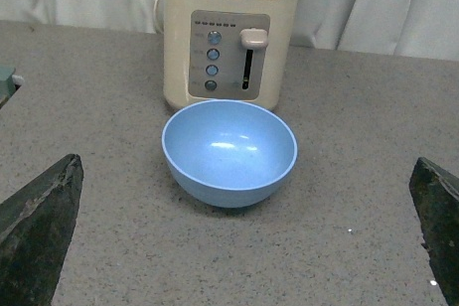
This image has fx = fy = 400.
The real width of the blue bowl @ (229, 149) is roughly 0.130 metres.
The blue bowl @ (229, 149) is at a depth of 0.460 metres.
